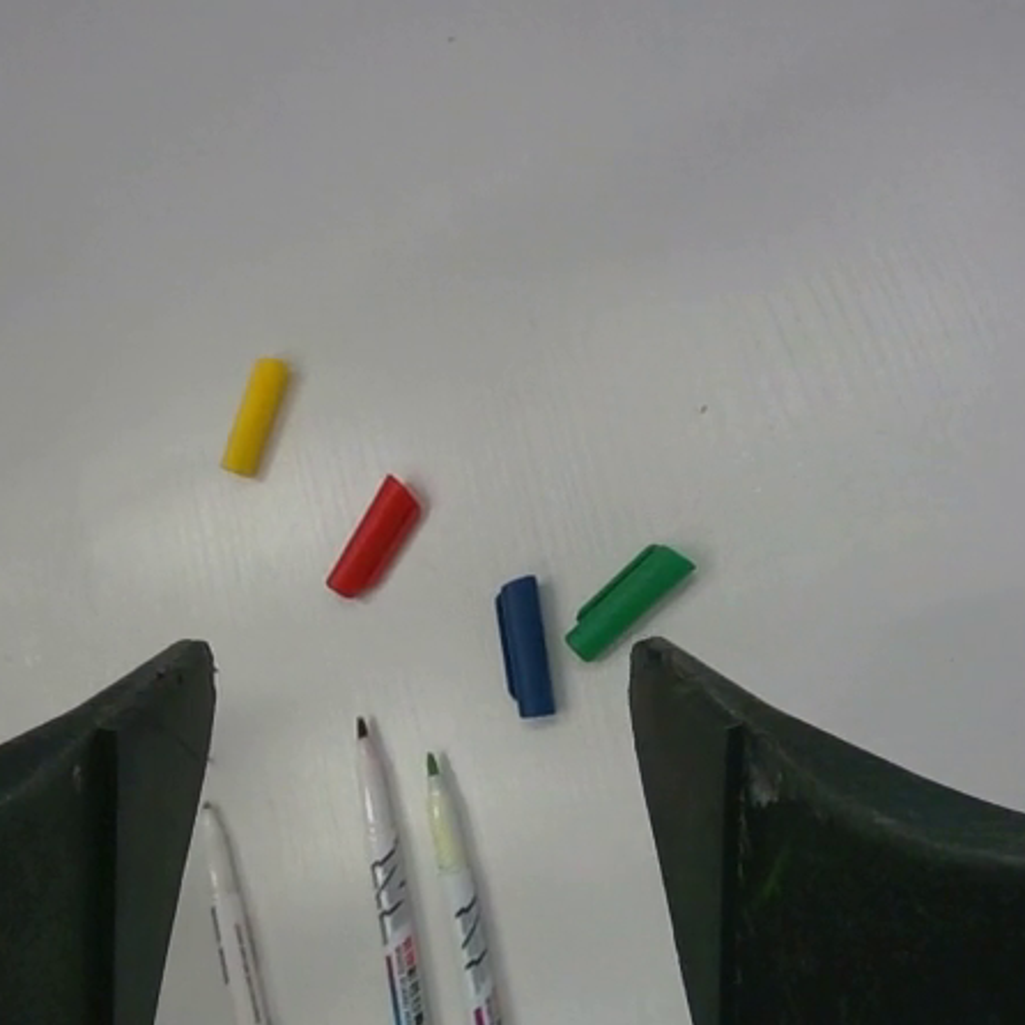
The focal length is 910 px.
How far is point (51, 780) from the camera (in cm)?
8.9
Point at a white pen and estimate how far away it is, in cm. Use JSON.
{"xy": [230, 920], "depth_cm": 29.4}
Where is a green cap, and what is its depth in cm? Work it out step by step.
Pixel: (658, 568)
Opposite edges: (571, 647), (677, 552)
Size in pixels = sqrt((677 - 571)^2 + (647 - 552)^2) = 142 px
True size ≈ 4.1 cm
Distance = focal length * true size / size in pixels = 910 * 4.1 / 142 = 26.3 cm
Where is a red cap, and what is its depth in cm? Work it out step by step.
Pixel: (394, 515)
Opposite edges: (344, 597), (408, 487)
Size in pixels = sqrt((408 - 344)^2 + (597 - 487)^2) = 127 px
True size ≈ 4.1 cm
Distance = focal length * true size / size in pixels = 910 * 4.1 / 127 = 29.4 cm
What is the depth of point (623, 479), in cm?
27.4
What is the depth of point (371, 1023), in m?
0.277
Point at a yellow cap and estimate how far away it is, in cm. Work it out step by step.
Pixel: (270, 373)
Opposite edges: (237, 471), (276, 358)
Size in pixels = sqrt((276 - 237)^2 + (471 - 358)^2) = 120 px
True size ≈ 4.1 cm
Distance = focal length * true size / size in pixels = 910 * 4.1 / 120 = 31.1 cm
